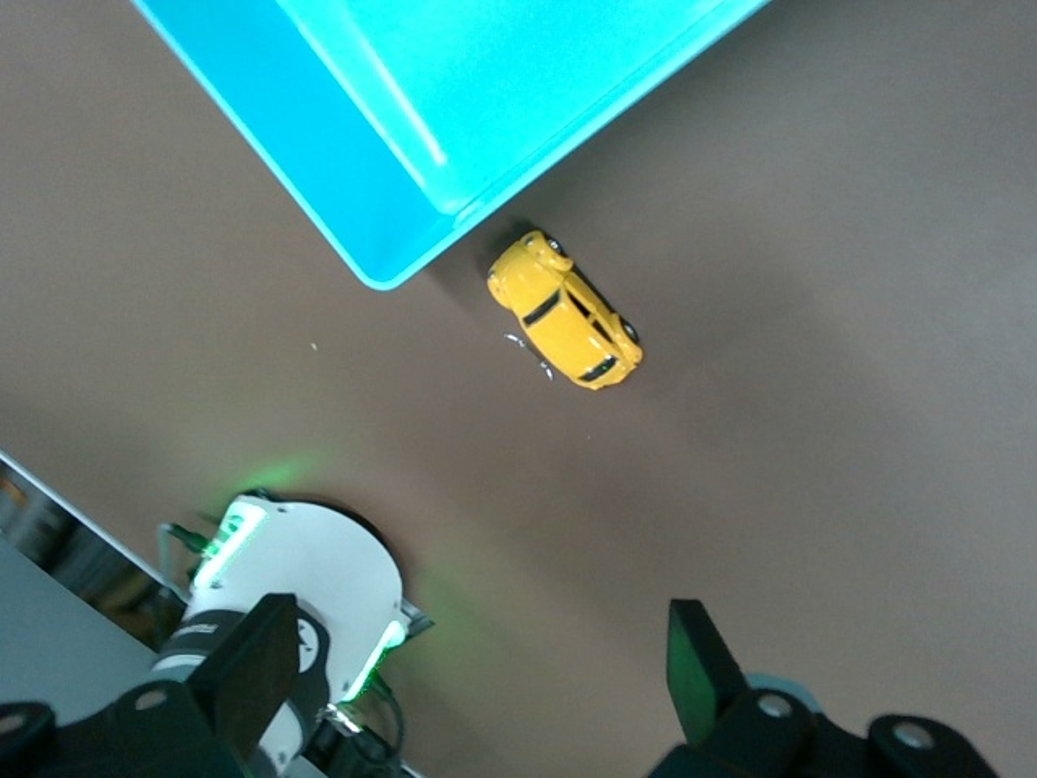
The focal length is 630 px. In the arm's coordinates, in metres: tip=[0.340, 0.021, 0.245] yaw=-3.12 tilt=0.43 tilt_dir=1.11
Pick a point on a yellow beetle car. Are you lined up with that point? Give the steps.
Yellow beetle car: at (574, 328)
Going straight down, the gripper lands at: (584, 331)
Gap right in the picture: about -0.006 m
Gap up in the picture: about 0.002 m
Picture right, in the arm's axes = (cos(yaw), sin(yaw)) = (cos(-3.12), sin(-3.12)) = (-1.000, -0.022)
Picture up, in the arm's axes = (-sin(yaw), cos(yaw)) = (0.022, -1.000)
Move = gap right * picture right + gap up * picture up = -0.006 * (-1.000, -0.022) + 0.002 * (0.022, -1.000) = (0.006, -0.002) m
Goal = tip + move = (0.340, 0.021) + (0.006, -0.002) = (0.346, 0.019) m
Length of the move = sqrt(0.006^2 + (-0.002)^2) = 0.006 m
Lined up (within 0.02 m)? 0.006 < 0.02, so yes
